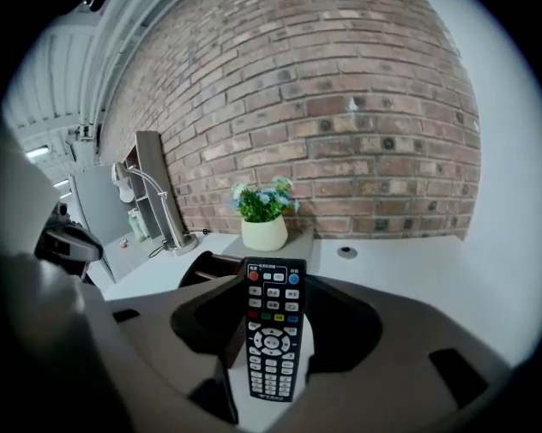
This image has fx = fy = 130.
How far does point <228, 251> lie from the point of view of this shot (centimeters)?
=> 36 cm.
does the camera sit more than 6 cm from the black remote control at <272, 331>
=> yes
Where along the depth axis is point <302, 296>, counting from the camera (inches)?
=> Point <302, 296> sits about 4 in away.
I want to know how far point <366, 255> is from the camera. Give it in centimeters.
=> I'd say 31 cm.
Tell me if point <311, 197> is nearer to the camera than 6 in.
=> no
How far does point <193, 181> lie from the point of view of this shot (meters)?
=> 0.54 m or so.
